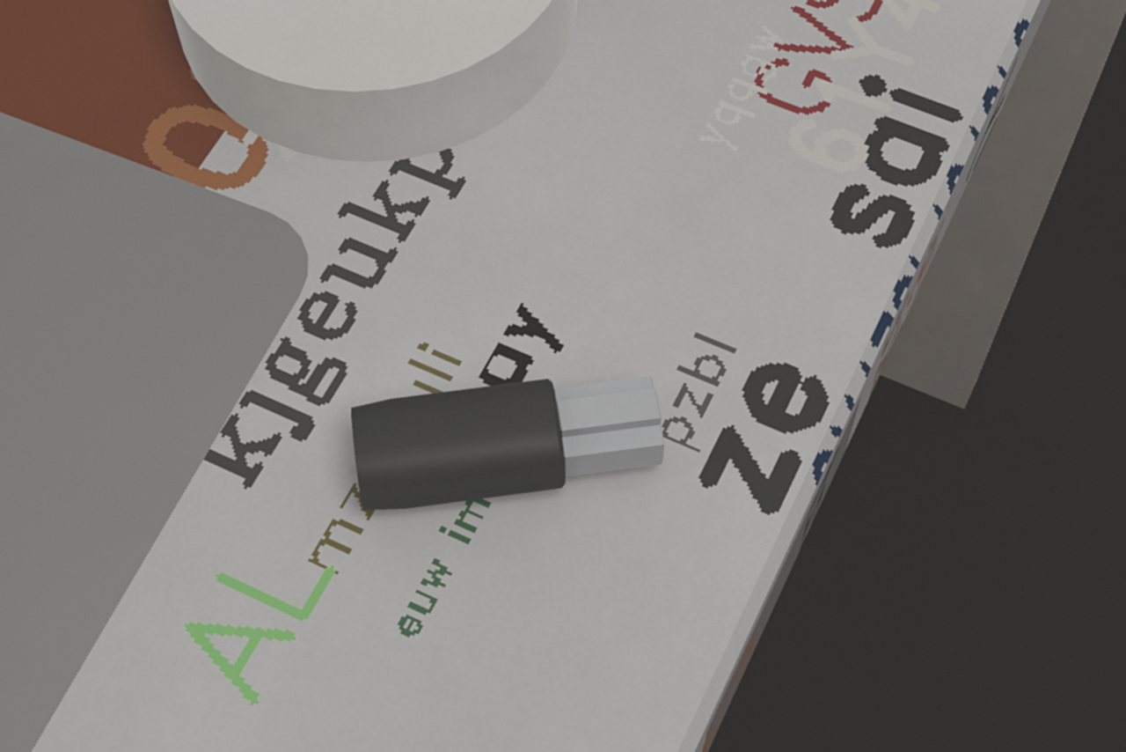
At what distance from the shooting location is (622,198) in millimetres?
299

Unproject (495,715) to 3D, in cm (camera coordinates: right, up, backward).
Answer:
(-1.0, -4.8, -25.7)

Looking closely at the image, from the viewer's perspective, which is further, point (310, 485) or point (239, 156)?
point (239, 156)

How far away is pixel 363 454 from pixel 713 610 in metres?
0.06

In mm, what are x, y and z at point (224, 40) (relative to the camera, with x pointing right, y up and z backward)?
(-55, 54, -292)

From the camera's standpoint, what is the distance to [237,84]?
0.30m

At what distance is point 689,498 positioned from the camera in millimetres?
273

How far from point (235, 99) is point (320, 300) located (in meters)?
0.04

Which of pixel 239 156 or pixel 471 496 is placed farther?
pixel 239 156

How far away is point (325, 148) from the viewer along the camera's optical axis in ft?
0.99

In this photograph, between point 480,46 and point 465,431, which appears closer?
point 465,431

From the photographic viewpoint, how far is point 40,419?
0.28 m

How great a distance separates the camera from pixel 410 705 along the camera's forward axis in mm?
258

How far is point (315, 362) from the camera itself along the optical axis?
28.5cm

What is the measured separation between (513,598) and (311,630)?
0.03m

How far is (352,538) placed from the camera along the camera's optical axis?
0.886 feet

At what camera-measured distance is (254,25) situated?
11.54 inches

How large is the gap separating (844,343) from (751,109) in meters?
0.05

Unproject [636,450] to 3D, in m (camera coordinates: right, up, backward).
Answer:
(0.011, -0.011, -0.266)

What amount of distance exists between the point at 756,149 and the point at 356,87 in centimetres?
6.8

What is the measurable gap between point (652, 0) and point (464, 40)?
0.145 ft
